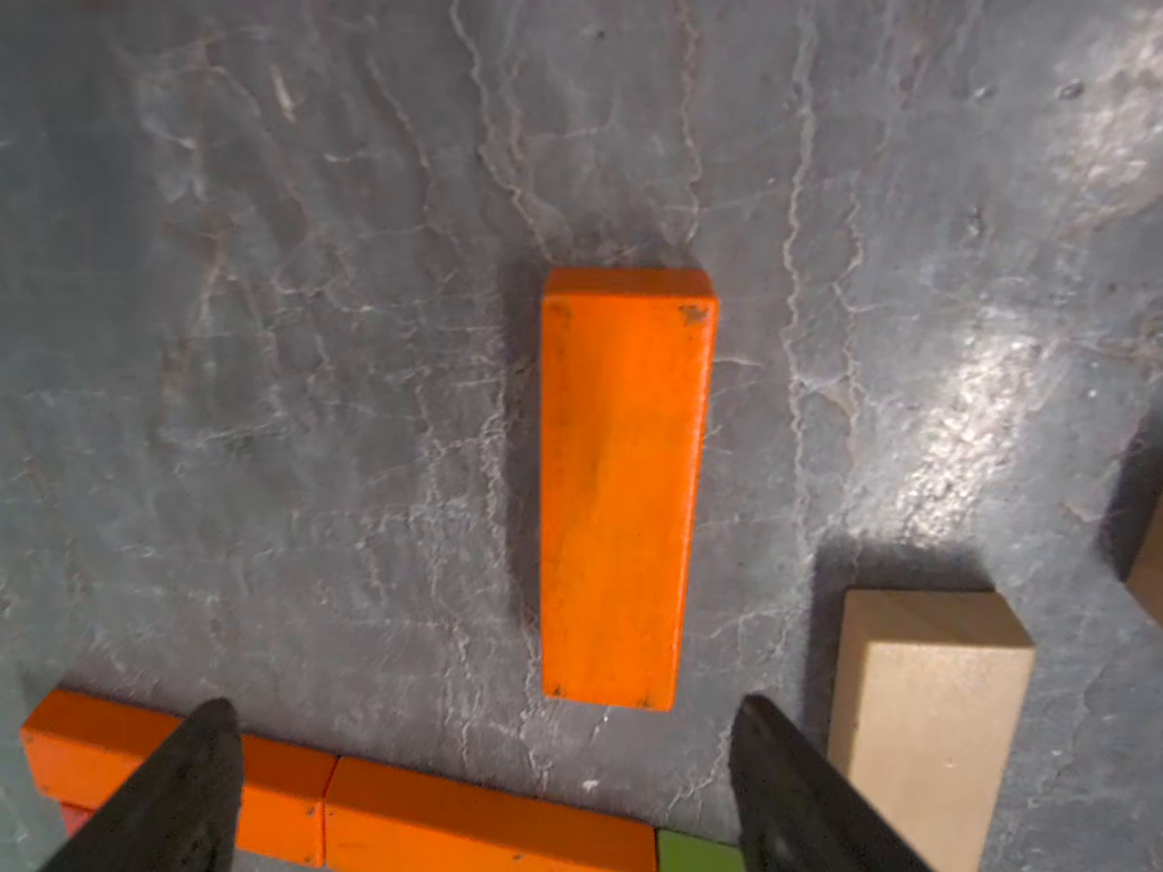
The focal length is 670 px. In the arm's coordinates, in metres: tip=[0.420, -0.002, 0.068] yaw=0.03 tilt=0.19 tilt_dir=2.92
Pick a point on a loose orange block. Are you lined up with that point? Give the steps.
Loose orange block: at (621, 482)
Spot straight below the gripper: (536, 541)
Gap right in the image ≈ 0.016 m
Gap up in the image ≈ 0.016 m
Image right, in the arm's axes = (cos(yaw), sin(yaw)) = (cos(0.03), sin(0.03)) = (1.000, 0.030)
Image up, in the arm's axes = (-sin(yaw), cos(yaw)) = (-0.030, 1.000)
Move = gap right × image right + gap up × image up = 0.016 × (1.000, 0.030) + 0.016 × (-0.030, 1.000) = (0.016, 0.016) m
Goal = tip + move = (0.420, -0.002) + (0.016, 0.016) = (0.436, 0.014) m
Distance to move = √(0.016² + 0.016²) = 0.023 m
Lined up (within 0.02 m)? 0.023 ≥ 0.02, so no
